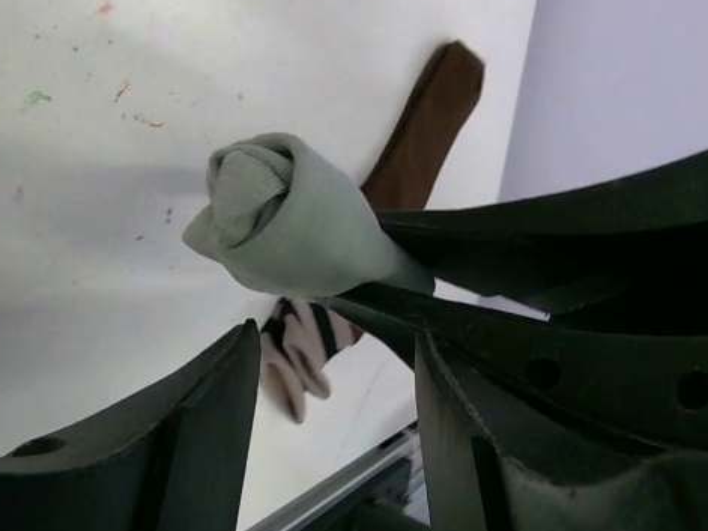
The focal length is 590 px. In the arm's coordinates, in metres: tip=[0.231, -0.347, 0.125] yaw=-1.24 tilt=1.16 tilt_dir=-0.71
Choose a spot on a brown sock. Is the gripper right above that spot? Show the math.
Brown sock: at (442, 100)
Going straight down, the gripper lands at: (335, 338)
Error right in the picture ≈ 0.302 m
Error up in the picture ≈ 0.022 m
Picture right, in the arm's axes = (cos(yaw), sin(yaw)) = (cos(-1.24), sin(-1.24)) = (0.325, -0.946)
Picture up, in the arm's axes = (-sin(yaw), cos(yaw)) = (0.946, 0.325)
Move = error right * picture right + error up * picture up = 0.302 * (0.325, -0.946) + 0.022 * (0.946, 0.325) = (0.119, -0.279) m
Target = tip + move = (0.231, -0.347) + (0.119, -0.279) = (0.350, -0.626) m
Length of the move = sqrt(0.119^2 + (-0.279)^2) = 0.303 m
Lined up (within 0.02 m)? 0.303 >= 0.02, so no
